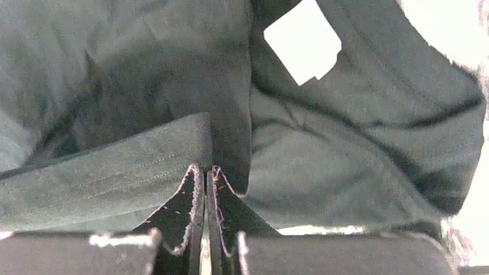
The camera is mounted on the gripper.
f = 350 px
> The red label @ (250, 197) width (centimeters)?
I can't answer that: there isn't a red label in the photo.
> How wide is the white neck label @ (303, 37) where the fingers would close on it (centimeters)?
About 2.7 cm, judging by the image.
